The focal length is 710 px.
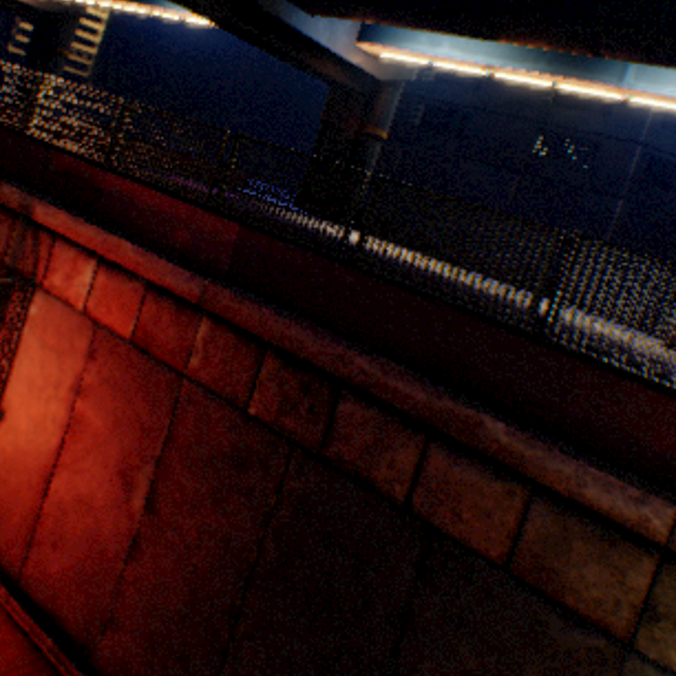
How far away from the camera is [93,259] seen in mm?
11301

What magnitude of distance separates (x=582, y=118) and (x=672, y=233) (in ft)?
25.1

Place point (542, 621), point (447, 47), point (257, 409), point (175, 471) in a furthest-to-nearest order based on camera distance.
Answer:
point (447, 47)
point (175, 471)
point (257, 409)
point (542, 621)

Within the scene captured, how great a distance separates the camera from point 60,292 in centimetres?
1171

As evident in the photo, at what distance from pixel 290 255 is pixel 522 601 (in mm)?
4721

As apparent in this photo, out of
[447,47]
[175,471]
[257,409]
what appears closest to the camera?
[257,409]

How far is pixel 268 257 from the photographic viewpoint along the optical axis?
9.85 m

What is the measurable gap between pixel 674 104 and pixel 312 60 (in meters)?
13.5

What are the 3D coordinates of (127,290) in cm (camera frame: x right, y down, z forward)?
(-337, -79, 1093)

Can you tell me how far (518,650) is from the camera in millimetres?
8312

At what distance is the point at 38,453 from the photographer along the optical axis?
12033mm

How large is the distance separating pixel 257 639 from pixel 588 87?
21.4m

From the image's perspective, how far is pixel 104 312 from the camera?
11179 mm

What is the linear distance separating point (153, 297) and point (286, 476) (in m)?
3.32

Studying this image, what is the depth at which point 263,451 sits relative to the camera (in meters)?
9.79

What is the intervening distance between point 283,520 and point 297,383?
172cm

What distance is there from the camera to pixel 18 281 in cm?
1167

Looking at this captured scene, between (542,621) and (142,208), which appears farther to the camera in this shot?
(142,208)

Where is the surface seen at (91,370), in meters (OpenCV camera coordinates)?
(-4.03, 0.46, 11.38)

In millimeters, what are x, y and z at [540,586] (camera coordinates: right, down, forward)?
(1951, 2367, 8125)

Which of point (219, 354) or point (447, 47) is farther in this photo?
point (447, 47)

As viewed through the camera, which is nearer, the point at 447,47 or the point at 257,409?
the point at 257,409

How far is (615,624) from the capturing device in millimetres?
7810
